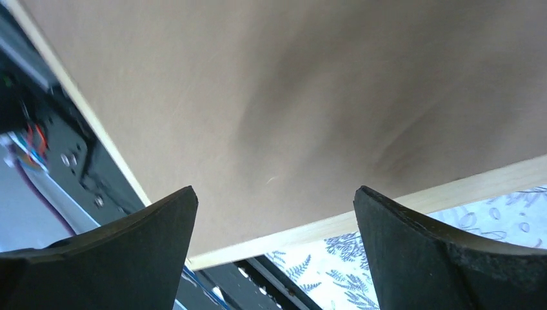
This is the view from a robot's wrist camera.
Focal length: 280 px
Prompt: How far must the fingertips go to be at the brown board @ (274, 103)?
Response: The brown board @ (274, 103) is 54 mm away.

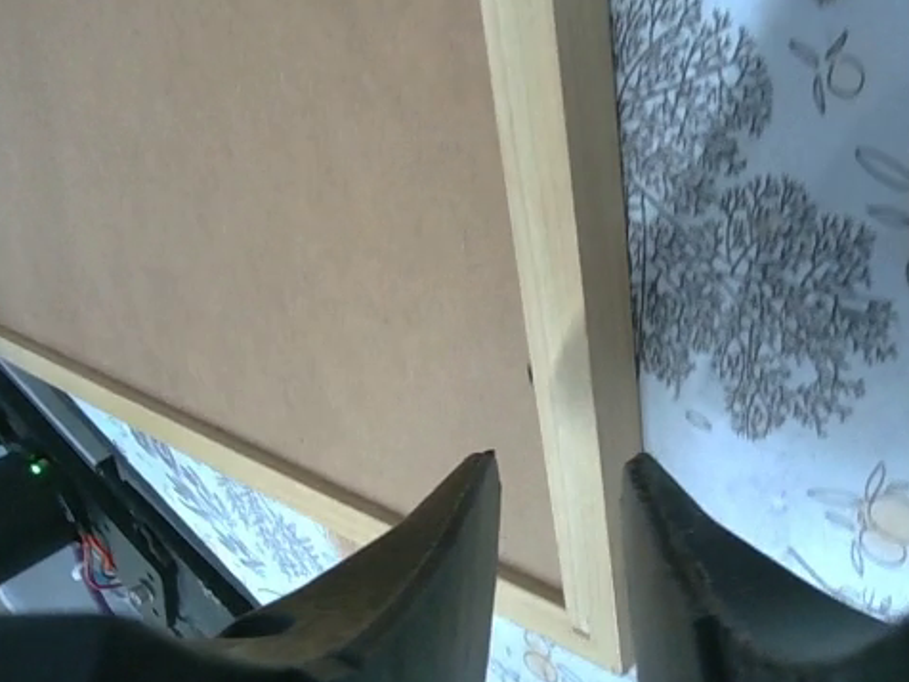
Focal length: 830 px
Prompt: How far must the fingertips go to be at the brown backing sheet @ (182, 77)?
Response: The brown backing sheet @ (182, 77) is 145 mm away.

